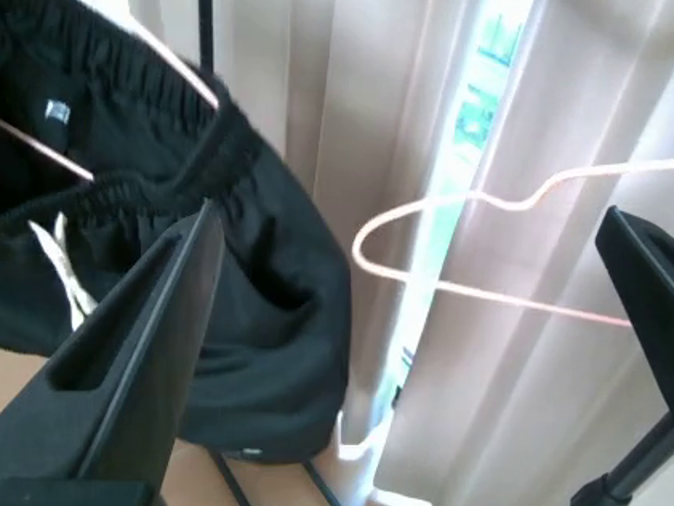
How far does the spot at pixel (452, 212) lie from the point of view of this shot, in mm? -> 780mm
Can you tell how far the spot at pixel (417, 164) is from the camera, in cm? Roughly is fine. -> 81cm
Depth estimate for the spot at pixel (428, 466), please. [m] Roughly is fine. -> 1.05m
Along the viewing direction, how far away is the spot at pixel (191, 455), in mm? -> 1217mm
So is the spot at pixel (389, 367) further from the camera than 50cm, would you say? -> Yep
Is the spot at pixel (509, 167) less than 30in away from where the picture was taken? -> Yep
